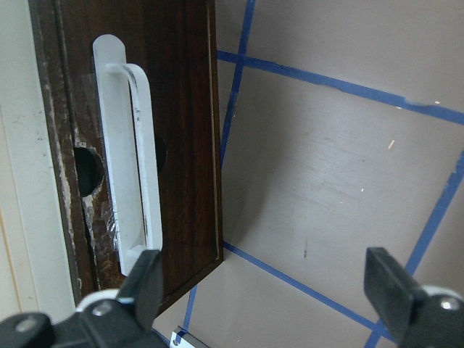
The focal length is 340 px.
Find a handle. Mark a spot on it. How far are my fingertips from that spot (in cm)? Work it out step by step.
Where the fingertips would meet: at (262, 255), depth ≈ 15.9 cm
Handle: at (135, 210), depth ≈ 29.1 cm
Ahead = object depth - fingertip depth = 29.1 - 15.9 = 13.2 cm
Right of the fingertips ≈ -9.9 cm
Down from the fingertips ≈ -0.6 cm
Straight-line distance = sqrt(ahead^2 + right^2 + down^2) = sqrt(13.2^2 + (-9.9)^2 + (-0.6)^2) = 16.5 cm
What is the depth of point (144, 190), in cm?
26.5
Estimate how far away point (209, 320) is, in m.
0.506
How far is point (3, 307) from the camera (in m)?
0.224
